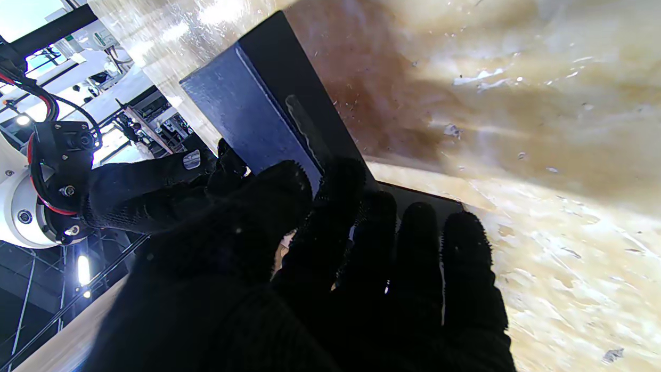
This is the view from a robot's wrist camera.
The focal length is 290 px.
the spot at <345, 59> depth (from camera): 0.19 metres.
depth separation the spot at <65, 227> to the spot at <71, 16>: 0.37 metres.
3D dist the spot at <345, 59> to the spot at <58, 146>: 0.27 metres.
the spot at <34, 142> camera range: 0.26 metres.
